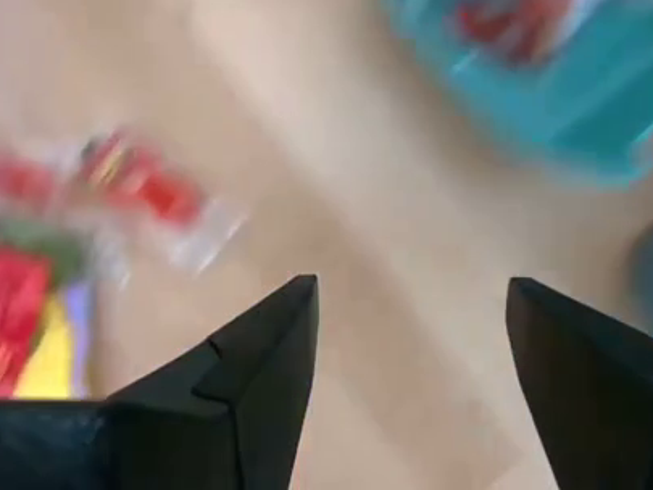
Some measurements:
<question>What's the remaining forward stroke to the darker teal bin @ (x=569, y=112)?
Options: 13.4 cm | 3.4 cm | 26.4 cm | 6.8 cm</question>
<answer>13.4 cm</answer>
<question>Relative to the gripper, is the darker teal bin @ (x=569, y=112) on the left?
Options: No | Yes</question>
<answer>No</answer>
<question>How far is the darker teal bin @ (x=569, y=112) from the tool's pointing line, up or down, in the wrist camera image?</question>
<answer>Up by 1.3 cm.</answer>
